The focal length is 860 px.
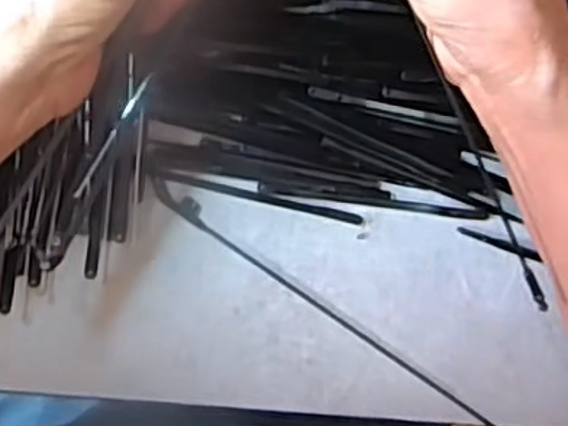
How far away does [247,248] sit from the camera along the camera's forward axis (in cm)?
35.9

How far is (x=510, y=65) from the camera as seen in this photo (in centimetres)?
28.3

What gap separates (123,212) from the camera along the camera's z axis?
344mm

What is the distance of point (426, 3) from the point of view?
288 mm

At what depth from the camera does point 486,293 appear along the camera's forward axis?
14.81 inches

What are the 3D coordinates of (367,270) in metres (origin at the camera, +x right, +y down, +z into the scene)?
(0.035, 0.024, 0.369)

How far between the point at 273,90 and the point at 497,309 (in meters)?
0.135

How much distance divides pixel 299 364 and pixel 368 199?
0.246 ft

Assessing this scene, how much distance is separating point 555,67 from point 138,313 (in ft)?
0.613

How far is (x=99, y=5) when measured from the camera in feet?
0.826

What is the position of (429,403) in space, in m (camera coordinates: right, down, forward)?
(0.062, 0.080, 0.372)

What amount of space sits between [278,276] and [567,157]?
0.127m

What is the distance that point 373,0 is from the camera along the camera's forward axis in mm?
341

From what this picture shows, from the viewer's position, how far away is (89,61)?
0.265 meters

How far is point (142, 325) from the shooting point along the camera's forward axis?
354 millimetres

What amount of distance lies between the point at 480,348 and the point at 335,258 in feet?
0.243

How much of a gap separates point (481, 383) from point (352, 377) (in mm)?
56

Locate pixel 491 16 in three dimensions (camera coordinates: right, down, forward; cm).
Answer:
(6.7, -6.3, 27.5)
